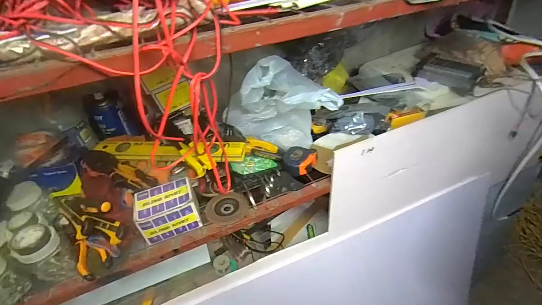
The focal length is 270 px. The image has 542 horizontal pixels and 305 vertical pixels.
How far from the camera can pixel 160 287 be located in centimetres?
80.9

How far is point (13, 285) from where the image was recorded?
0.465 meters

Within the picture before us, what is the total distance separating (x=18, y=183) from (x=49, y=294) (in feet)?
0.860

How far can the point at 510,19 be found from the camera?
1286 mm

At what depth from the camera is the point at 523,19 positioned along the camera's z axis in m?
1.250

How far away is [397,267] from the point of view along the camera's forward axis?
1303 millimetres

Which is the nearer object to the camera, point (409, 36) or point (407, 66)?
point (407, 66)

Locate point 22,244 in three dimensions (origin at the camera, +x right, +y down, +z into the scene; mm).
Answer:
(-439, 163, 478)

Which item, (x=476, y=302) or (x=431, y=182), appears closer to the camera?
(x=431, y=182)

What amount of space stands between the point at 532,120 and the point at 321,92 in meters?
0.812

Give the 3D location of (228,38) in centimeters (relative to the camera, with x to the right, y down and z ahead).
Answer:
(-5.7, -15.2, 35.8)

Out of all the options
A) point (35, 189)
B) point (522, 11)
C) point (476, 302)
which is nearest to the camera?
point (35, 189)

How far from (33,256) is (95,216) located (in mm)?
119

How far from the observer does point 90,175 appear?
2.133 feet

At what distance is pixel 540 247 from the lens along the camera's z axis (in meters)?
1.577

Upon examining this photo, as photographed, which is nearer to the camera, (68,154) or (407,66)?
(68,154)

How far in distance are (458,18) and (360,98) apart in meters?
0.584

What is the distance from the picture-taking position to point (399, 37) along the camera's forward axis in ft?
3.565

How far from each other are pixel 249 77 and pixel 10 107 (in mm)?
682

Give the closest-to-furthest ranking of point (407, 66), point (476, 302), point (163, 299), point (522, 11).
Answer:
point (163, 299)
point (407, 66)
point (522, 11)
point (476, 302)

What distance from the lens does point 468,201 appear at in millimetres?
1092

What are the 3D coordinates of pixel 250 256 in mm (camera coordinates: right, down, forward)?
(-67, 337, 877)

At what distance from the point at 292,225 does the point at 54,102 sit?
79.5cm
